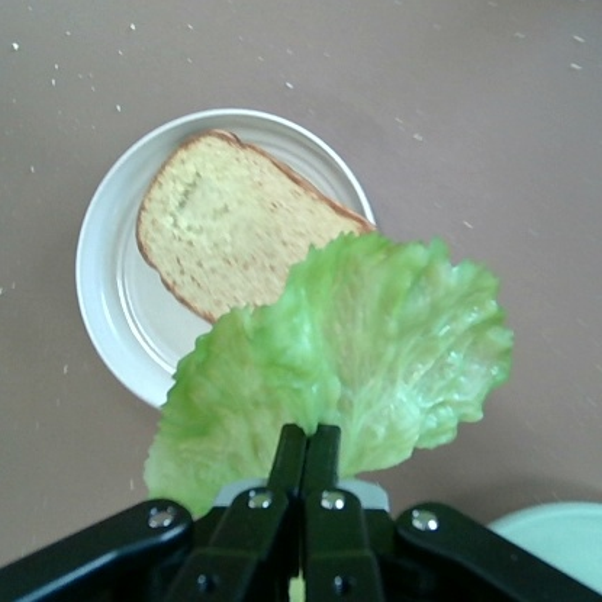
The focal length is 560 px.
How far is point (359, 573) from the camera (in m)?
0.089
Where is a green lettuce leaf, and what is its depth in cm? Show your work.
Location: (383, 341)
Edges: (167, 401), (504, 316)
Apparent size = √((504 − 167)² + (401 − 316)²) = 348 px
Real size ≈ 10.8 cm
Depth = focal length × real size / apparent size = 560 × 10.8 / 348 = 17.4 cm
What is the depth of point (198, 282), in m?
0.358
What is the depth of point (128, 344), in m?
0.367
